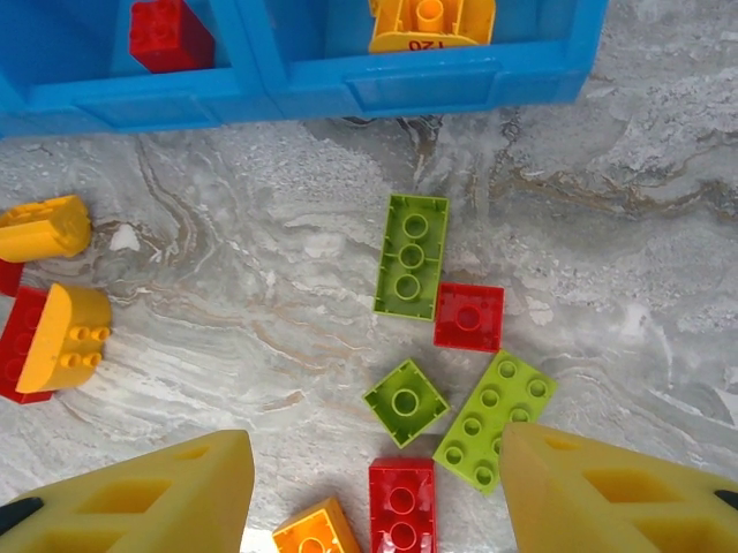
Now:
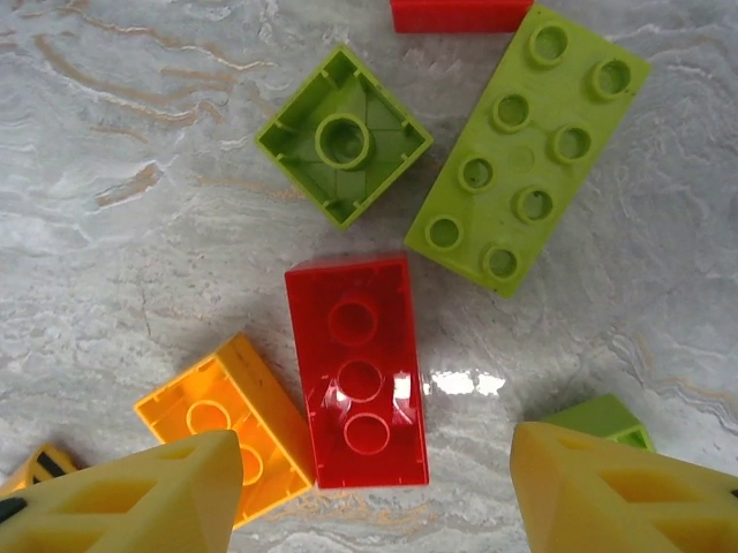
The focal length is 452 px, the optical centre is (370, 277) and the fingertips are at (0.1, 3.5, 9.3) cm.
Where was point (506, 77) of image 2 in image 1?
[488, 379]
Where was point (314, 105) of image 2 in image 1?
[392, 379]
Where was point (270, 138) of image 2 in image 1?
[370, 397]
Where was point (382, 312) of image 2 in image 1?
[418, 496]
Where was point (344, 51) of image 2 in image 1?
[411, 361]
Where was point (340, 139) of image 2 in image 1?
[404, 399]
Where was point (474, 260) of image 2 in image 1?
[470, 473]
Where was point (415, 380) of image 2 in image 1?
[435, 541]
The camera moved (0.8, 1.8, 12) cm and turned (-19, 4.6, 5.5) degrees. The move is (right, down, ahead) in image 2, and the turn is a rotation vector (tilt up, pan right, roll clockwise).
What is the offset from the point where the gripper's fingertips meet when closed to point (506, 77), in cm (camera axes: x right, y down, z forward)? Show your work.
Match in image 1: (488, 379)
Lens distortion: small
Corrected for the turn = (488, 379) rotated by (19, -4.6, -5.5) degrees = (450, 217)
Disparity in y = 217 - 77 = 140 px
Pixels from centre = 217 - 277 = -60 px
Depth = (focal length * move down - pixels from centre * move ahead) / disparity = (452 * 1.8 - (-60) * 12) / 140 = (813.6 - (-720)) / 140 = 1533.6 / 140 = 11.0 cm
Right of the camera = (x - centre x) * depth / focal length = (506 - 370) * 11.0 / 452 = 3.3 cm
Down from the camera = (y - centre y) * depth / focal length = (77 - 277) * 11.0 / 452 = -4.9 cm
Offset = (right, down, depth) - fingertips = (3.3, -4.9, 11.0) - (0.1, 3.5, 9.3) = (3.2, -8.4, 1.7) cm
Is that point where the fingertips would close? no
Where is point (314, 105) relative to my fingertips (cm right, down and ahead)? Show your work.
Match in image 1: (392, 379)
Lens distortion: small
Corrected for the turn = (392, 379) rotated by (19, -4.6, -5.5) degrees = (358, 227)
Disparity in y = 227 - 105 = 122 px
Pixels from centre = 227 - 277 = -50 px
Depth = (focal length * move down - pixels from centre * move ahead) / disparity = (452 * 1.8 - (-50) * 12) / 122 = (813.6 - (-600)) / 122 = 1413.6 / 122 = 11.6 cm
Right of the camera = (x - centre x) * depth / focal length = (314 - 370) * 11.6 / 452 = -1.4 cm
Down from the camera = (y - centre y) * depth / focal length = (105 - 277) * 11.6 / 452 = -4.4 cm
Offset = (right, down, depth) - fingertips = (-1.4, -4.4, 11.6) - (0.1, 3.5, 9.3) = (-1.5, -7.9, 2.3) cm
Is that point where the fingertips would close? no
